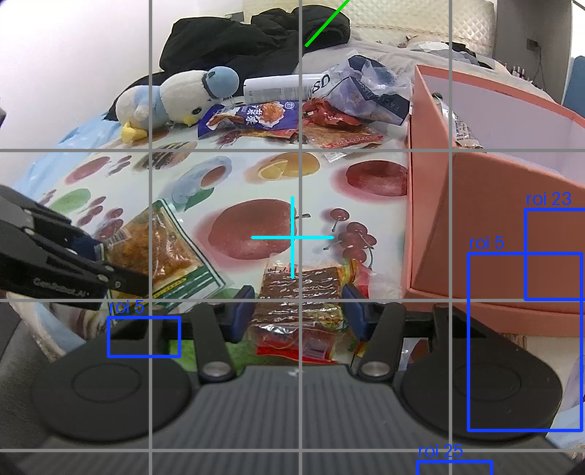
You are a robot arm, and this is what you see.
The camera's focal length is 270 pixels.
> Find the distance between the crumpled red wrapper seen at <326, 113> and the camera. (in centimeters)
40
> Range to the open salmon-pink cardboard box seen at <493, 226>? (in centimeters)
10
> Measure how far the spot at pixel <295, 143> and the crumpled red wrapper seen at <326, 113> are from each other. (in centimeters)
8
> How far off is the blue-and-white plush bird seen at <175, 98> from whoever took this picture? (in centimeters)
42
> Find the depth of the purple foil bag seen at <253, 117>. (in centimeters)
42
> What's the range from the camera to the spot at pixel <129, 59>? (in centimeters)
121
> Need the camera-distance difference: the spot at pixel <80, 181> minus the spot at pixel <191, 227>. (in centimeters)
11
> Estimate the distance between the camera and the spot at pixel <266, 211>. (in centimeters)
26
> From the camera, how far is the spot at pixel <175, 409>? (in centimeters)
4
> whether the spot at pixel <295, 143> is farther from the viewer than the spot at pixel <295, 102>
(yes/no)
no
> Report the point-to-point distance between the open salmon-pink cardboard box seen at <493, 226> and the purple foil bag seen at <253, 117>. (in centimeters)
40
